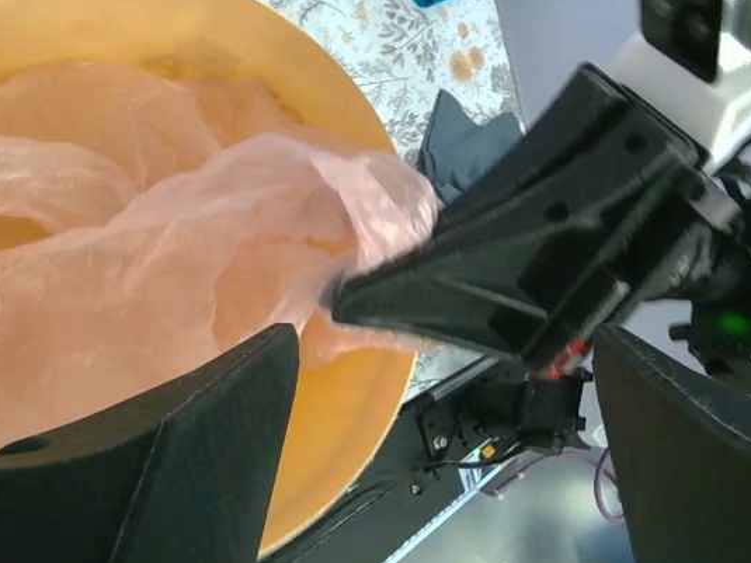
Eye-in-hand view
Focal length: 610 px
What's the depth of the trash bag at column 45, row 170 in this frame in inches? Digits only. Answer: 8.3
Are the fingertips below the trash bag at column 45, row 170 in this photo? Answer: yes
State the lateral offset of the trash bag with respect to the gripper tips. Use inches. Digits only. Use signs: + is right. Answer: -5.6
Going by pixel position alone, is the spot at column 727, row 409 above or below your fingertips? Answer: below
